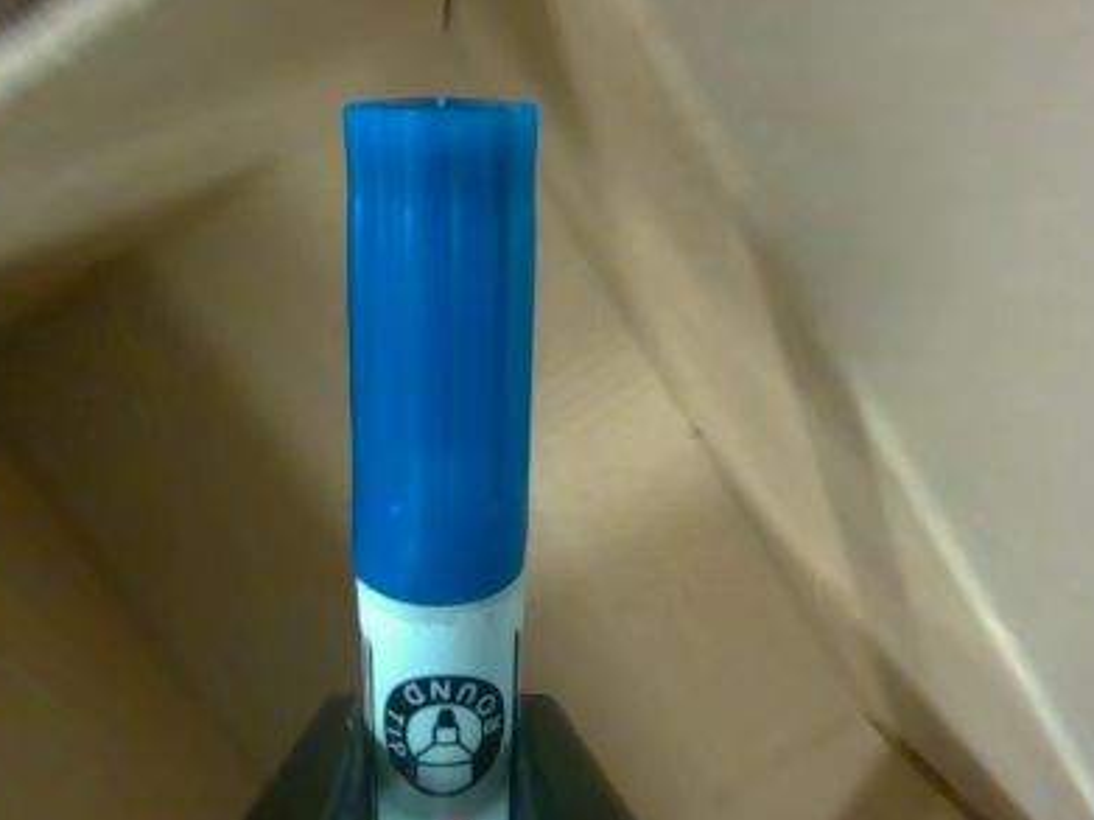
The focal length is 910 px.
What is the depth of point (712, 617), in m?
0.209
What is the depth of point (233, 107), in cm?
15.7
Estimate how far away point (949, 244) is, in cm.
11.2
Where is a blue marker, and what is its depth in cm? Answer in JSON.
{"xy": [437, 149], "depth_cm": 6.8}
